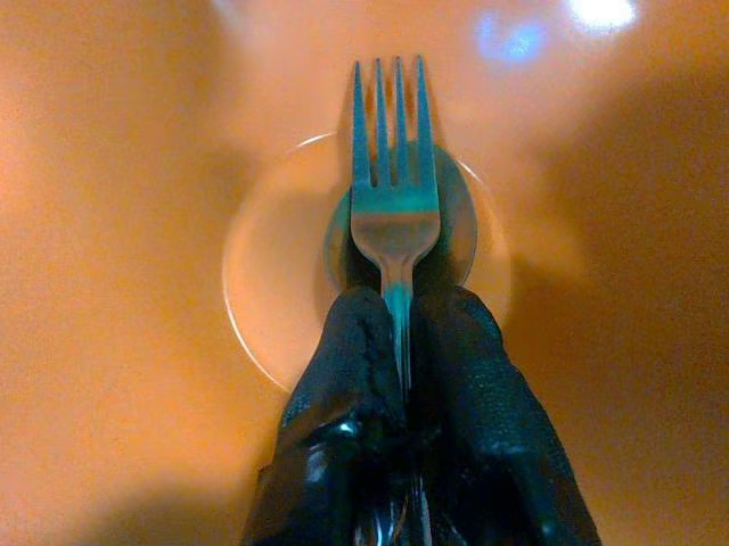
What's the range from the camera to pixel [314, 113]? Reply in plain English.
Pixel [314, 113] sits 5.3 in from the camera.
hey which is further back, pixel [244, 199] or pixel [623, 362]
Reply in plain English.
Between pixel [244, 199] and pixel [623, 362], the object deeper in the scene is pixel [244, 199].
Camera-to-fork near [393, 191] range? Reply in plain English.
The distance between the lens and the fork near [393, 191] is 4.9 in.
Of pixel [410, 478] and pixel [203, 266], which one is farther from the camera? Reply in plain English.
Of the pair pixel [203, 266] and pixel [410, 478], the one farther out is pixel [203, 266].
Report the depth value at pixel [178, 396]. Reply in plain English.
In this image, the depth of pixel [178, 396] is roughly 4.7 in.
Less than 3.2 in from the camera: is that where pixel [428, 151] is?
no
